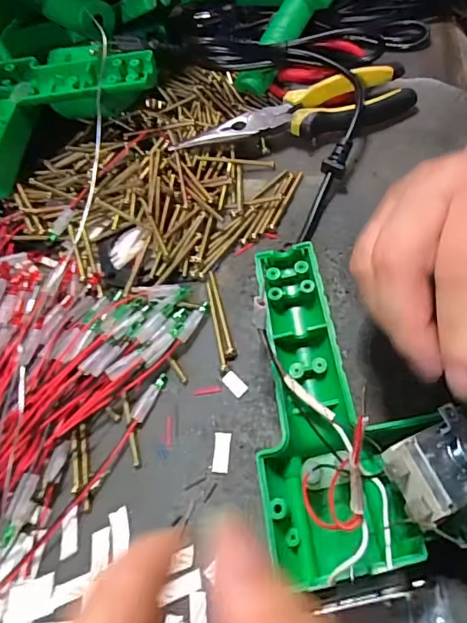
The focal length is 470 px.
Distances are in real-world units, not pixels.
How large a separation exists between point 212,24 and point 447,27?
241 millimetres

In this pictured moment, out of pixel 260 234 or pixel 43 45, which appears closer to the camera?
pixel 260 234

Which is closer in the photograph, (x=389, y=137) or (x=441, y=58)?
(x=389, y=137)

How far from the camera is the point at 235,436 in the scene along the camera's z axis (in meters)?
0.26

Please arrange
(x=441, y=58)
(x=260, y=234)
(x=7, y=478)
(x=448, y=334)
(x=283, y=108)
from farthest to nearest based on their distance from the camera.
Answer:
1. (x=441, y=58)
2. (x=283, y=108)
3. (x=260, y=234)
4. (x=7, y=478)
5. (x=448, y=334)

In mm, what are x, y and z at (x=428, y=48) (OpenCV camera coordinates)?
(184, -248, 386)

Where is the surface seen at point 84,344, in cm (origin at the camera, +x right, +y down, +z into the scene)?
(-8.0, 1.3, 28.5)

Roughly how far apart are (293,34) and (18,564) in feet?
1.30

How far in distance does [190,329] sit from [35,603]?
0.422 feet

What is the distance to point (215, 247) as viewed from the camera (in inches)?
12.25

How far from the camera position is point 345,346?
10.18 inches

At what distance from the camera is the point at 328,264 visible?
280 millimetres

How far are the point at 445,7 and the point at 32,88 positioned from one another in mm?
406

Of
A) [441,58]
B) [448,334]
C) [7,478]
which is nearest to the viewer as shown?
[448,334]

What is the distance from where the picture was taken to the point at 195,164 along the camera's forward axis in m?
0.34

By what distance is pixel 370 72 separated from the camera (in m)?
0.34

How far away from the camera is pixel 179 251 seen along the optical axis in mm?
309

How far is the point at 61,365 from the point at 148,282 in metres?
0.07

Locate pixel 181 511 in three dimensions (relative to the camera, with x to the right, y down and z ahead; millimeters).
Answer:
(-21, 87, 249)

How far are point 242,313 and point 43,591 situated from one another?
0.483 ft

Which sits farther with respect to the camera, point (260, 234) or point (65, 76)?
point (65, 76)

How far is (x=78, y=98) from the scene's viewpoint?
34.5 cm

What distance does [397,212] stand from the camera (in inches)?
7.13
